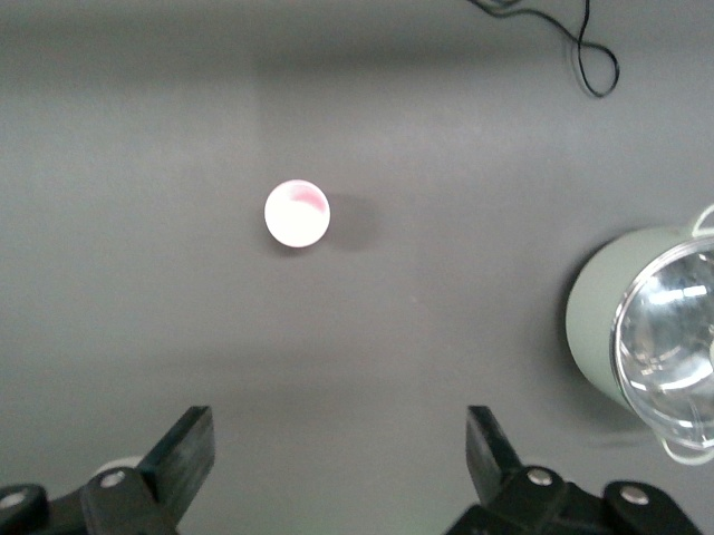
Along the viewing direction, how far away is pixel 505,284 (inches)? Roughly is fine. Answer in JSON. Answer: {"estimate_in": 24}
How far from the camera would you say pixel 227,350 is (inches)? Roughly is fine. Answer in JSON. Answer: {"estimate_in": 24}
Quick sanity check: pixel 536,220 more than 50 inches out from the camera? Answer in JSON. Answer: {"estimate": false}
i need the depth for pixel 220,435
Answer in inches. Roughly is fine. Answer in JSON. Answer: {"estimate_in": 25}
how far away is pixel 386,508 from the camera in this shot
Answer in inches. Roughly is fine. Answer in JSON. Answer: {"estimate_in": 25}
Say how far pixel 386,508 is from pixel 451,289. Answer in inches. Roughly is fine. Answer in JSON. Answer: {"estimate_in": 14}
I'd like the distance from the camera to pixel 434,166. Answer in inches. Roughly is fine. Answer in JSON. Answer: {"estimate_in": 23}
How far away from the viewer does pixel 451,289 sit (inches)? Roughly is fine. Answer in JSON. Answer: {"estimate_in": 24}
